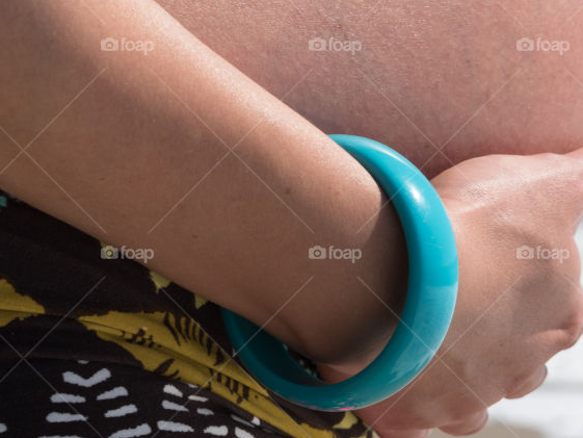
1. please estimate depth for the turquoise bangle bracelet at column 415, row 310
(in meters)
That's 0.448 meters.
